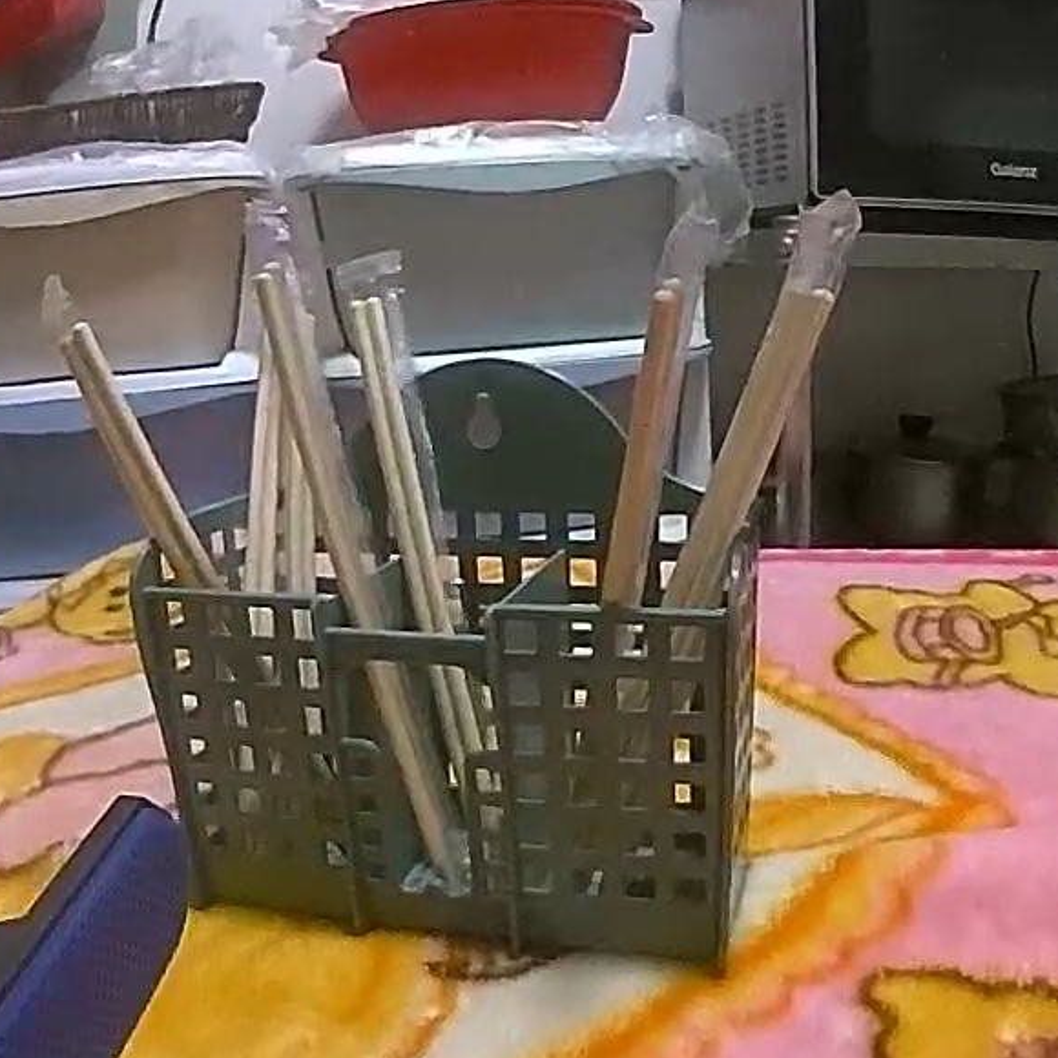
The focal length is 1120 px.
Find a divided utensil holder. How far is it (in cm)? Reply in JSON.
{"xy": [602, 809], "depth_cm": 28.8}
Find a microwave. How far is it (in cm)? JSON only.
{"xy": [945, 77], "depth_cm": 91.2}
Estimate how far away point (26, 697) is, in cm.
49.2
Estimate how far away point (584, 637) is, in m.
0.281
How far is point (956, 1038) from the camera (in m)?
0.251
